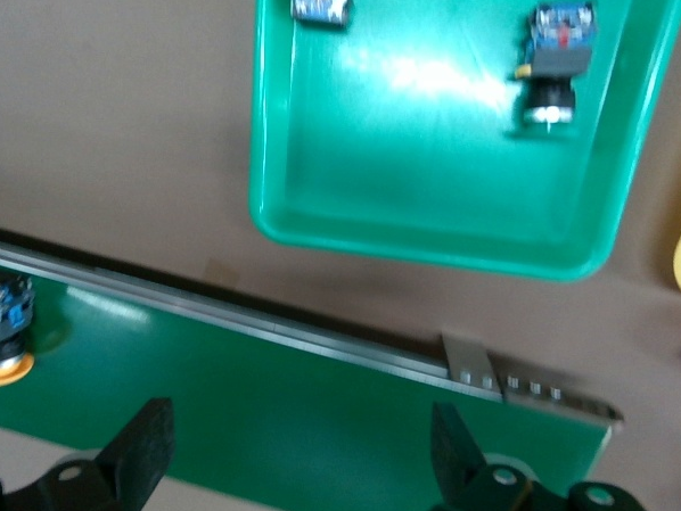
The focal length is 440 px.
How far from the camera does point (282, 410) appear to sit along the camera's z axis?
0.316 metres

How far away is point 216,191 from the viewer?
13.62 inches

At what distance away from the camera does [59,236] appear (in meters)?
0.377

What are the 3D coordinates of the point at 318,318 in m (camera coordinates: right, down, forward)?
(-0.018, 0.052, 0.367)

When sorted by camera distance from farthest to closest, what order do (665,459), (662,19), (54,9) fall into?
(665,459) → (54,9) → (662,19)

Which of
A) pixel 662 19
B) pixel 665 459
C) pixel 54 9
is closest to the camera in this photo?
pixel 662 19

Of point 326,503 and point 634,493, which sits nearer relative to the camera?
point 326,503

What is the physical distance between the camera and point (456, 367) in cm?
30.9

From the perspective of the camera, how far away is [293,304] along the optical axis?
0.367 metres

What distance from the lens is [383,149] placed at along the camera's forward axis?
319 mm

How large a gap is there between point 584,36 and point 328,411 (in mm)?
288

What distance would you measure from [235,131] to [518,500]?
299 millimetres

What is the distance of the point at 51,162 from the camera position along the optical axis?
1.173 ft

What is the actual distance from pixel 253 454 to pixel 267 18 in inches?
12.11

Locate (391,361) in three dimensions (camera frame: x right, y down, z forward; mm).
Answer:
(35, 73, 303)

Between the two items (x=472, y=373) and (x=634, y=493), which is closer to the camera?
(x=472, y=373)

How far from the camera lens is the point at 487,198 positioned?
0.319 meters

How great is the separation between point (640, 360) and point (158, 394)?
14.52 inches

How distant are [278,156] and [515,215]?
178mm

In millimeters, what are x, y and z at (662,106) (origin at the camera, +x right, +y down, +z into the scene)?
(210, -98, 287)

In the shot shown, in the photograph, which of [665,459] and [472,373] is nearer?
[472,373]

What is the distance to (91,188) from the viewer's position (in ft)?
1.181

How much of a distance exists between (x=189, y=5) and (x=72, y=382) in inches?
11.60
